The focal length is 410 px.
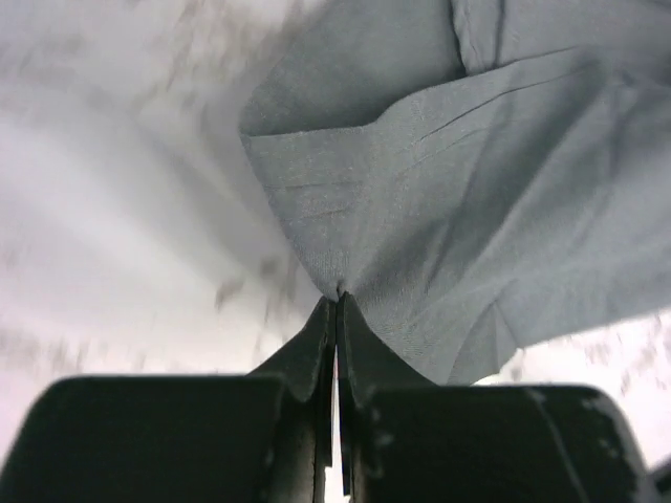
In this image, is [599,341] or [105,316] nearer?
[105,316]

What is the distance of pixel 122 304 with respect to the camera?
6.65 inches

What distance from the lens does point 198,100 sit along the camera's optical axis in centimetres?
13.9

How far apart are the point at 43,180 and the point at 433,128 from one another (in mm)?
141

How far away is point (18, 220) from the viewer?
0.485 ft

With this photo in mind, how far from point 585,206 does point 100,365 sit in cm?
22.2

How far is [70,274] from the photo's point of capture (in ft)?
0.524

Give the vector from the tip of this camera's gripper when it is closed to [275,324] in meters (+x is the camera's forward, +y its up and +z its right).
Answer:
(0.035, -0.013, -0.028)

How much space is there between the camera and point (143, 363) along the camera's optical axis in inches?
7.22

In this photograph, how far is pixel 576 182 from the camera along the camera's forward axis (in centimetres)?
17.0

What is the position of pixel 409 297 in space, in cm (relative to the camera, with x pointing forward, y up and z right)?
(18.1, -1.9, 3.0)

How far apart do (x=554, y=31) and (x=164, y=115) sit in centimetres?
14.1

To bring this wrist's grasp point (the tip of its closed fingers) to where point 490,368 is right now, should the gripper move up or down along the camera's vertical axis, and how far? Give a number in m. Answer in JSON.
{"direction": "down", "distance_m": 0.041}

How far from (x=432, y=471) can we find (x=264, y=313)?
15.8 centimetres

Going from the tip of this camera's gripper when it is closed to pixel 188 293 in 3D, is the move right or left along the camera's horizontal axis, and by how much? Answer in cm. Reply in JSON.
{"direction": "left", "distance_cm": 6.2}

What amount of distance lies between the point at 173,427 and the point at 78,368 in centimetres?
18.5

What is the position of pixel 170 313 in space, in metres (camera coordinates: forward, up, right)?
(0.174, -0.026, -0.073)

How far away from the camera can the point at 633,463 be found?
0.030m

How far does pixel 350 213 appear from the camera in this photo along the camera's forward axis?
0.162 meters

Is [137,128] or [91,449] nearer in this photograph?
[91,449]

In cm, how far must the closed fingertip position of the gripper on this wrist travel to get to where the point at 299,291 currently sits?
3.4

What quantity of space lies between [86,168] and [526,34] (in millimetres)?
163

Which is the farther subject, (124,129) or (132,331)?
(132,331)

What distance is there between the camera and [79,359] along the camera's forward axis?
0.178 metres

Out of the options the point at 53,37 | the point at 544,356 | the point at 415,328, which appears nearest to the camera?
the point at 53,37

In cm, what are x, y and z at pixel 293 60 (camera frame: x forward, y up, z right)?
(13.7, 6.5, -1.6)

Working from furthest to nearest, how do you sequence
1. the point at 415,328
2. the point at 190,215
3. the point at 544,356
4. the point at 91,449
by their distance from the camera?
the point at 544,356 → the point at 415,328 → the point at 190,215 → the point at 91,449
